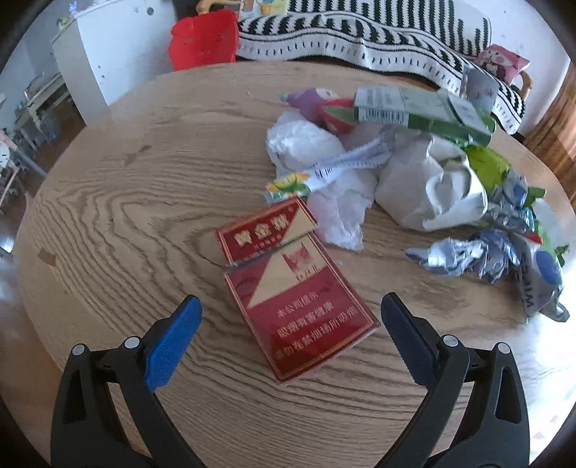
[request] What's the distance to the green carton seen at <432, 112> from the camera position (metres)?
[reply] 0.110 metres
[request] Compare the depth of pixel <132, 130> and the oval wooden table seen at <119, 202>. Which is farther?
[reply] Pixel <132, 130>
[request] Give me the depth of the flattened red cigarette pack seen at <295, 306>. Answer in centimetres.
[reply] 10.2 centimetres
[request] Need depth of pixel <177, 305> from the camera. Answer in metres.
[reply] 0.122 metres
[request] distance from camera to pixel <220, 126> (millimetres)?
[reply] 209 millimetres
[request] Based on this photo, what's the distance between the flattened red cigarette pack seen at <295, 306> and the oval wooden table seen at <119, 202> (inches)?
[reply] 7.4 inches
